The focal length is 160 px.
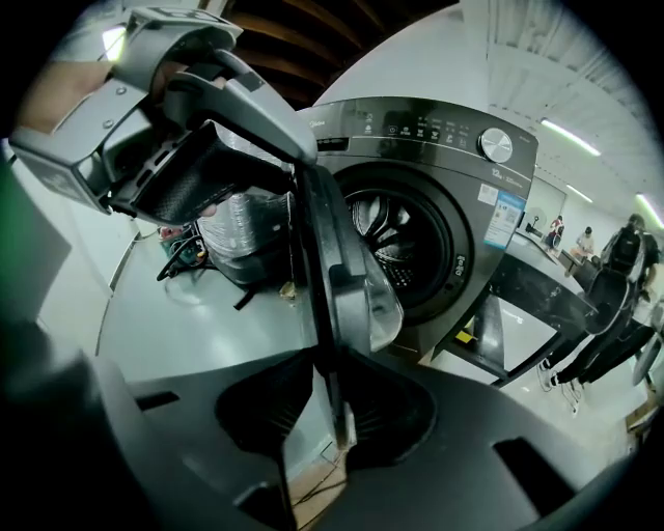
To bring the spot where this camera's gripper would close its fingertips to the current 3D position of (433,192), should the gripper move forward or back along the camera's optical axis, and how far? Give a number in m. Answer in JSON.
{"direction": "forward", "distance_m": 0.153}

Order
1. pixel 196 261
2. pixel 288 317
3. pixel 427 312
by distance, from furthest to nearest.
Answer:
pixel 196 261 → pixel 288 317 → pixel 427 312

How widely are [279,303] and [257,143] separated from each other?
88.2cm

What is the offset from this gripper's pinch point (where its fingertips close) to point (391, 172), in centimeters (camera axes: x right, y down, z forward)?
(13.0, -25.3, 17.2)

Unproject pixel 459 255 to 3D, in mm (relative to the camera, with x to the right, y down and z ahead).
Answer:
(283, -33, 292)

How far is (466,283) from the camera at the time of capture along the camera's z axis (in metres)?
0.305

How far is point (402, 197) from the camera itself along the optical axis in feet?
0.998

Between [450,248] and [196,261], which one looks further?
[196,261]

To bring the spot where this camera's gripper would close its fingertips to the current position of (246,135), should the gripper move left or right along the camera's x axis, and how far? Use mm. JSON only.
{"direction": "left", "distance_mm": 40}

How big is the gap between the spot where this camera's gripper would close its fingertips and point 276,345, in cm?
70.9

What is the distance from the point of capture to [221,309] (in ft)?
2.719

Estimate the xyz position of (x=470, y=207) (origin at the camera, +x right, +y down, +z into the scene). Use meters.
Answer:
(0.265, -0.120, 0.230)

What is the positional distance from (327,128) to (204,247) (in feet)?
4.462

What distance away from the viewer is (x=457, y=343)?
59.6 centimetres

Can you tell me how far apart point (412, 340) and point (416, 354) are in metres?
0.090

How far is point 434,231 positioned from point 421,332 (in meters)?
0.328

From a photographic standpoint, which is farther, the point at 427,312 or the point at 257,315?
the point at 257,315

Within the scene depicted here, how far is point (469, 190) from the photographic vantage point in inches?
8.54

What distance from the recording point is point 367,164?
291 millimetres

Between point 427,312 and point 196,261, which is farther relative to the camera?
point 196,261

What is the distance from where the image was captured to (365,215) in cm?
39.1

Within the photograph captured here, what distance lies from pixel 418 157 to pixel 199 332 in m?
1.172

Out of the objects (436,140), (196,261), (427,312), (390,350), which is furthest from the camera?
(196,261)

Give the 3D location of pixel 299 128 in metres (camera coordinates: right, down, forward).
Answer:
(-0.020, -0.090, 0.078)

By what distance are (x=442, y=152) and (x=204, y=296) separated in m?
1.331

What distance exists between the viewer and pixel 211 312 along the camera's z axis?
81.0 cm

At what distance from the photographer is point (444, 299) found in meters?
0.357
